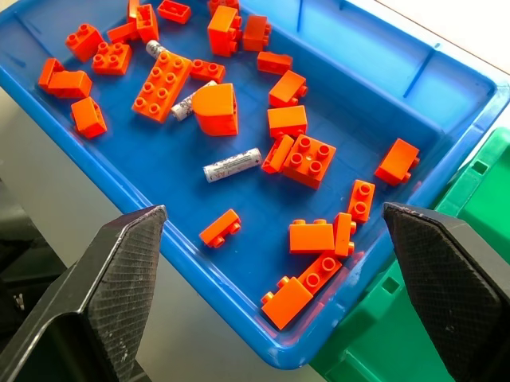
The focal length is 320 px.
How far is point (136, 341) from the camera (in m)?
0.072
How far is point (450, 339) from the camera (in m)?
0.069
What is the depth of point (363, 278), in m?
0.167
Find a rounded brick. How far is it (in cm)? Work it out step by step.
Location: (215, 109)
Opposite edges: (212, 85), (216, 136)
Apparent span = √((216 - 212)² + (136 - 85)²) = 51 px
Physical span ≈ 4.0 cm
Distance = focal length · physical span / apparent span = 320 · 4.0 / 51 = 25.1 cm
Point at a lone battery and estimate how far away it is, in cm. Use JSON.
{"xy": [232, 164], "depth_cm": 24.5}
